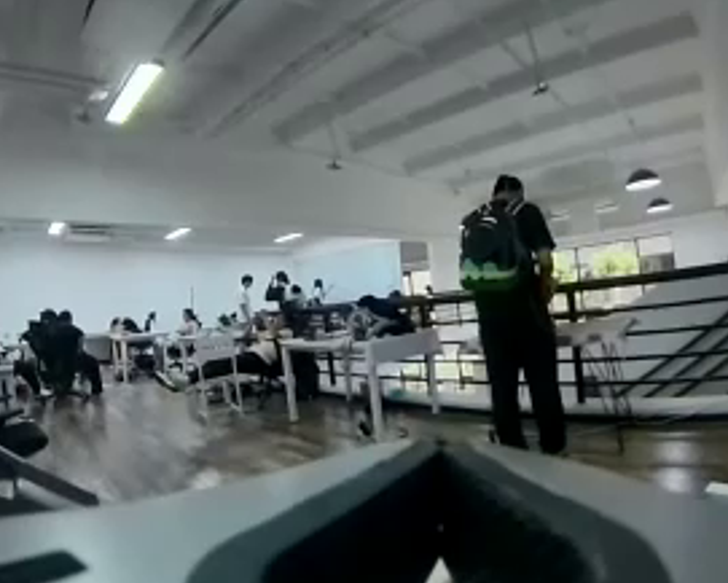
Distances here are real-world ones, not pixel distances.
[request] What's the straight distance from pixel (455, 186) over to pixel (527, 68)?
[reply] Approx. 8.7 feet
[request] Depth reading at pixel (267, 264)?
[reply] Approx. 19.2 feet
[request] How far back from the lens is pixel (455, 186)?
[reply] Approx. 21.0 feet
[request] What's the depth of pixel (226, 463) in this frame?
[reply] Approx. 9.6 feet
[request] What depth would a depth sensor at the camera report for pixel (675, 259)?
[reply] Approx. 13.2 feet
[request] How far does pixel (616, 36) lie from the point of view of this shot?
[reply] Approx. 11.0 feet
